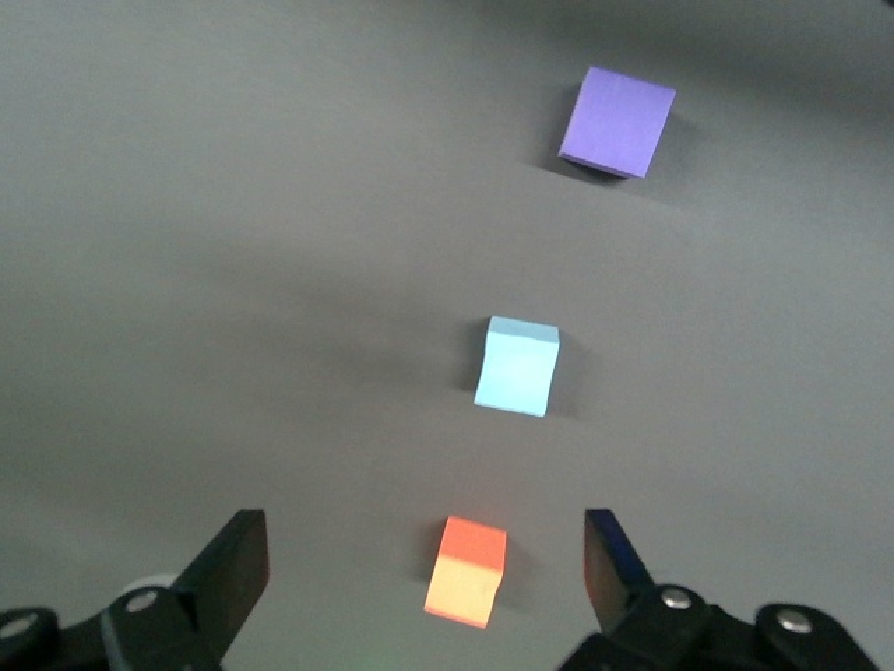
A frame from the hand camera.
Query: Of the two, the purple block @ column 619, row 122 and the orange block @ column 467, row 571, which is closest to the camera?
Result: purple block
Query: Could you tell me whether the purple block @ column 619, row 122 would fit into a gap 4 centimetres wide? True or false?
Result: False
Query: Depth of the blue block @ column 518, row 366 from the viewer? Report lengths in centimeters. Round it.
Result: 44
